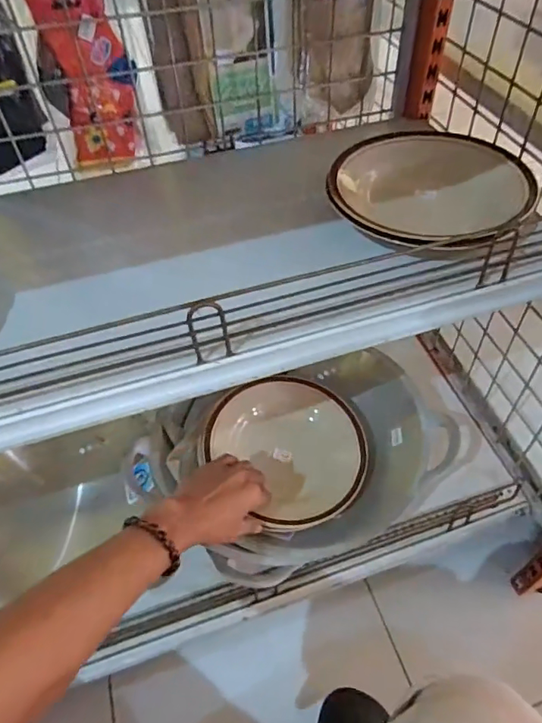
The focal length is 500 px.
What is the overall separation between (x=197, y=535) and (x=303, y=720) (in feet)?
1.220

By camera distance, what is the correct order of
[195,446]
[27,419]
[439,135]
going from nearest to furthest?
[27,419]
[439,135]
[195,446]

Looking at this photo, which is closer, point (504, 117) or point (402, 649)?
point (504, 117)

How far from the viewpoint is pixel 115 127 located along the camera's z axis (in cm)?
62.7

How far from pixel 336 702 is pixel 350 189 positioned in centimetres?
65.1

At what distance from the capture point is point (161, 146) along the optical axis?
69.3cm

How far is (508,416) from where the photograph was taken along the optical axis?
704 mm

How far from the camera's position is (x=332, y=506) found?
0.602 metres

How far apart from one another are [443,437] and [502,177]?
0.951ft

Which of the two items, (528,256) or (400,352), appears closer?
(528,256)

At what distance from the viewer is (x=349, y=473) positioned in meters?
0.628

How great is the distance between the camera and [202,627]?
0.611 meters

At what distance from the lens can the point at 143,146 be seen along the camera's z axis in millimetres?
669

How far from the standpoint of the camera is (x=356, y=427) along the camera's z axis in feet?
2.138

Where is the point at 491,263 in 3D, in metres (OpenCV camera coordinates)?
(0.201, -0.089, 0.451)

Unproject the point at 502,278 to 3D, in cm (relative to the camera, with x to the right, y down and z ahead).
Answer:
(21.6, -7.8, 46.2)

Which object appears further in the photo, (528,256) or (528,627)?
(528,627)

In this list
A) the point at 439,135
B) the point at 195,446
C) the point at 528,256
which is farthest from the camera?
the point at 195,446

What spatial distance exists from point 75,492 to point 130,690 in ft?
0.960

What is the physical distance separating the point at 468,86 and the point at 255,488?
551 millimetres

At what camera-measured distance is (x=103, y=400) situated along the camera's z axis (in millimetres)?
424

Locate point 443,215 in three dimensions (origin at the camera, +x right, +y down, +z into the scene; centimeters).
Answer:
(17.3, -14.6, 49.9)

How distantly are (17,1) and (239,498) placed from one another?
54.0 cm
